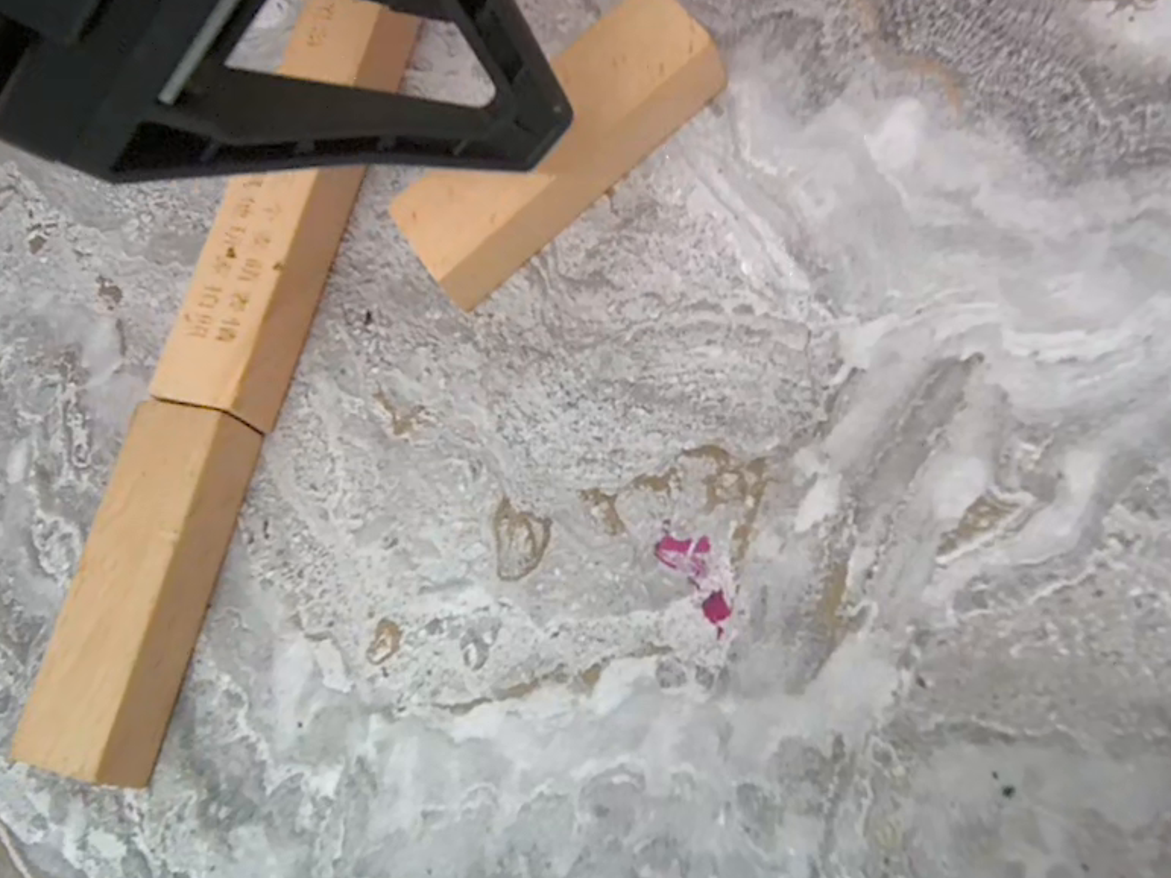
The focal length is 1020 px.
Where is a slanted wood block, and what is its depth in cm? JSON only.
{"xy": [638, 75], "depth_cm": 21.6}
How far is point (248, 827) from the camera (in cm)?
20.6
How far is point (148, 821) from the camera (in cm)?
21.3
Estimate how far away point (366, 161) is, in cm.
17.5
